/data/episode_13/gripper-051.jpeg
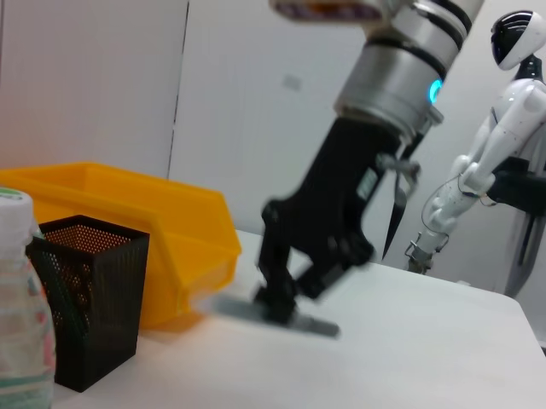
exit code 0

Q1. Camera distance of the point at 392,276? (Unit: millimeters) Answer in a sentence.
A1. From the lens, the point at 392,276 is about 783 mm away.

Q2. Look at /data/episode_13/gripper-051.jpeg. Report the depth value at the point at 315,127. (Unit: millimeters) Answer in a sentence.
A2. The point at 315,127 sits 874 mm from the camera.

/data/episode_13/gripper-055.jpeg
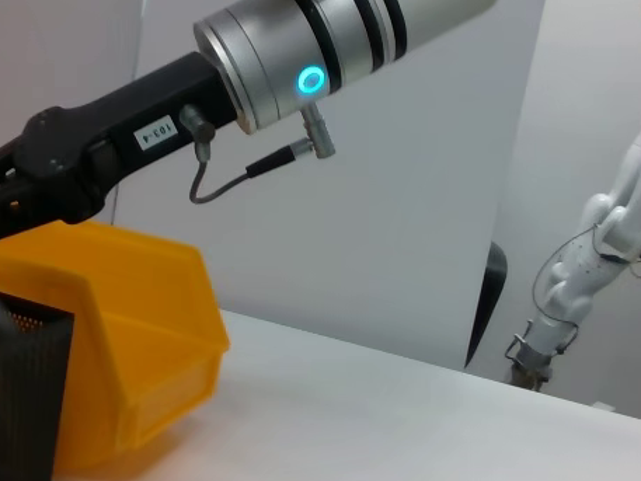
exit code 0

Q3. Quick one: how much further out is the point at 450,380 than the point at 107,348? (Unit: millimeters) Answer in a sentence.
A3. The depth of the point at 450,380 minus the depth of the point at 107,348 comes out to 355 mm.

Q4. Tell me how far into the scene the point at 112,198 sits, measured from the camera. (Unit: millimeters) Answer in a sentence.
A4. The point at 112,198 appears at a camera distance of 927 mm.

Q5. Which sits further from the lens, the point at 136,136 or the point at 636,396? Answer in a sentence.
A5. As for the point at 636,396 and the point at 136,136, the farther away is the point at 636,396.

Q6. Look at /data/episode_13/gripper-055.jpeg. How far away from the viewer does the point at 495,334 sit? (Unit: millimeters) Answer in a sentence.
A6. Measured from the camera, the point at 495,334 is 2655 mm away.

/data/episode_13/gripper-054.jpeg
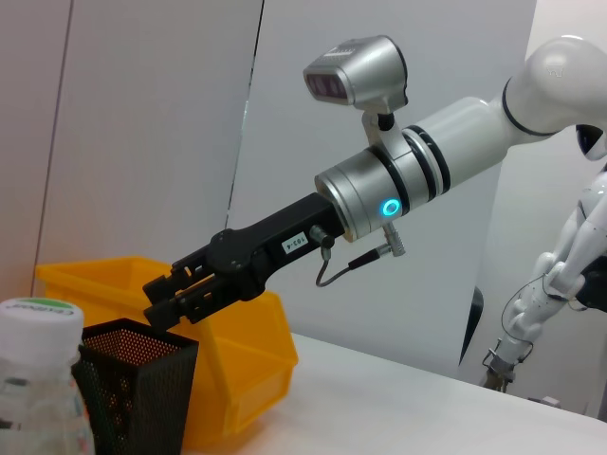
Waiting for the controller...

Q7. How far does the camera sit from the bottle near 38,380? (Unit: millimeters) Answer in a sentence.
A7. From the viewpoint of this photo, the bottle near 38,380 is 217 mm away.

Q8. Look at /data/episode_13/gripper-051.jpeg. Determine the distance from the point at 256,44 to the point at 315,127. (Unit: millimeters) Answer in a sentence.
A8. The actual distance between the point at 256,44 and the point at 315,127 is close to 168 mm.

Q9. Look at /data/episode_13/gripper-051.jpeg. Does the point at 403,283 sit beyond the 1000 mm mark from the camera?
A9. Nope.

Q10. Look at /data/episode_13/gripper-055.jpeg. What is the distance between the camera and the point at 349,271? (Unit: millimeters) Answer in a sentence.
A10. The distance from the camera to the point at 349,271 is 897 mm.

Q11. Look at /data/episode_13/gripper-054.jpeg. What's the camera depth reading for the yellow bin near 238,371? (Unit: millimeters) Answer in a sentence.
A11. Measured from the camera, the yellow bin near 238,371 is 584 mm away.

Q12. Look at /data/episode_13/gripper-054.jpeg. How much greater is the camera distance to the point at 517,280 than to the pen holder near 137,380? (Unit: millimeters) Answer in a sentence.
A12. The distance from the camera to the point at 517,280 exceeds that to the pen holder near 137,380 by 2139 mm.

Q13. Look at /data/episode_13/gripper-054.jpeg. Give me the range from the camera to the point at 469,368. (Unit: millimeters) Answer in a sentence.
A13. Seen from the camera, the point at 469,368 lies at a depth of 2557 mm.

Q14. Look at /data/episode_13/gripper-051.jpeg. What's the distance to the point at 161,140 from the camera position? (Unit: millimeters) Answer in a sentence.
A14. Seen from the camera, the point at 161,140 lies at a depth of 892 mm.

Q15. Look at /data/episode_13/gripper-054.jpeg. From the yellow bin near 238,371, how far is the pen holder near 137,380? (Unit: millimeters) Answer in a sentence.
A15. Measured point to point, the yellow bin near 238,371 and the pen holder near 137,380 are 225 mm apart.

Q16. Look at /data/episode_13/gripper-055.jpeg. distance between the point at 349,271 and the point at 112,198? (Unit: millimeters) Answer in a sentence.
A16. From the point at 349,271 to the point at 112,198 it is 272 mm.

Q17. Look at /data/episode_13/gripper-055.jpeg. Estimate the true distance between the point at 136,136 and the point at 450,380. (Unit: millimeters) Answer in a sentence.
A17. The real-world distance between the point at 136,136 and the point at 450,380 is approximately 479 mm.

